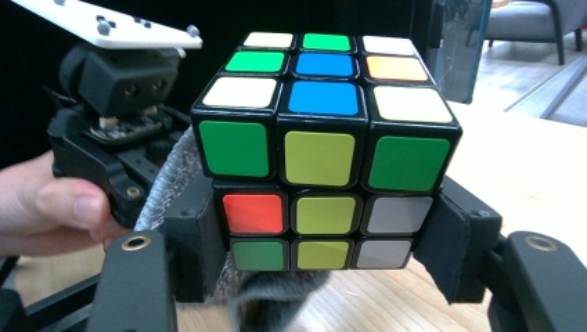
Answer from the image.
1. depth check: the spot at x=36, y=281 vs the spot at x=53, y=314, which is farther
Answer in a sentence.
It would be the spot at x=36, y=281.
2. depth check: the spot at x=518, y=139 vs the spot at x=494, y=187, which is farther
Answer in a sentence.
It would be the spot at x=518, y=139.
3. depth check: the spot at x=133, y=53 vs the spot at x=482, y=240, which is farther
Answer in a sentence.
It would be the spot at x=133, y=53.
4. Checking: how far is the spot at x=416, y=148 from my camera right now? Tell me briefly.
65 mm, roughly.
